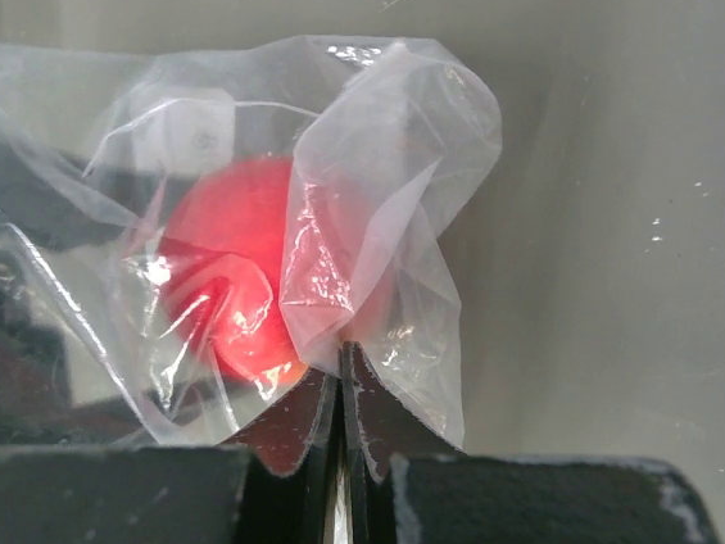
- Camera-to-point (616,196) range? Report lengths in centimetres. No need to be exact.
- About 16 cm.
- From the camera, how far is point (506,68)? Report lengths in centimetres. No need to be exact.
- Point (506,68) sits about 17 cm away.
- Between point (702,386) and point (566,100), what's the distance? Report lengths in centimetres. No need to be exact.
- It's about 10 cm.
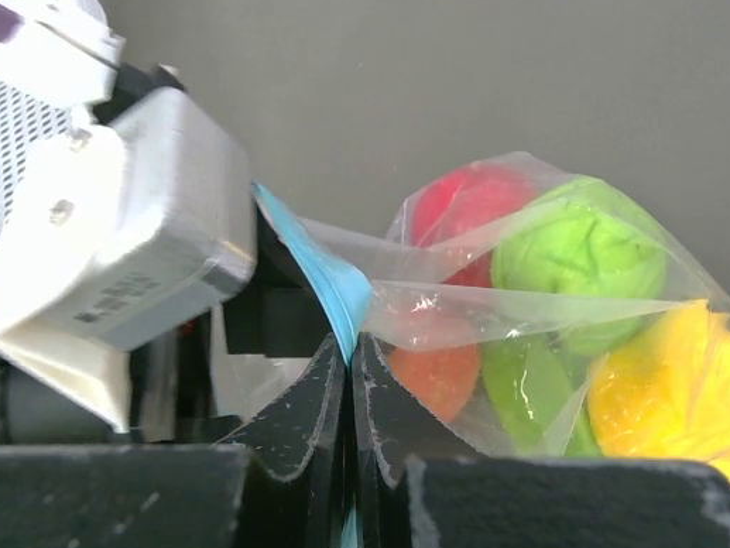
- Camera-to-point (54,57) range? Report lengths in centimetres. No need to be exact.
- About 11 cm.
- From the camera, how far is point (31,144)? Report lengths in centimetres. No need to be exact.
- Point (31,144) sits about 49 cm away.
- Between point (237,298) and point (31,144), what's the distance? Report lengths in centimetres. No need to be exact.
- It's about 39 cm.
